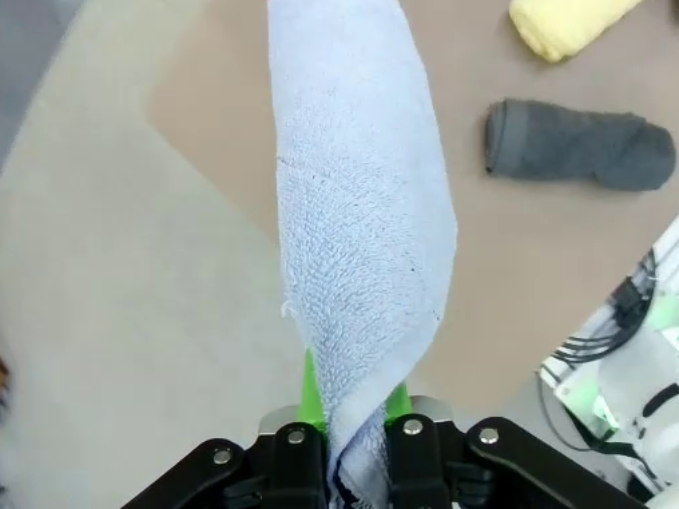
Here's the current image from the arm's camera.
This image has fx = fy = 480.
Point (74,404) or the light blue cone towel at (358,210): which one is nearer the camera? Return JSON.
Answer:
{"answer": "light blue cone towel at (358,210)"}
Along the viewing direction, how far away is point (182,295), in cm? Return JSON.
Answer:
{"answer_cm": 164.4}
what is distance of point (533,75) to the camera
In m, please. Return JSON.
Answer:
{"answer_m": 0.477}
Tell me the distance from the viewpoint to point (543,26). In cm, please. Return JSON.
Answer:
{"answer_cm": 40.1}
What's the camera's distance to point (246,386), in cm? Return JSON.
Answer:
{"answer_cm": 166.0}
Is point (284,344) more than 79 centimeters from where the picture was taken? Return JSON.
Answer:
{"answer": true}
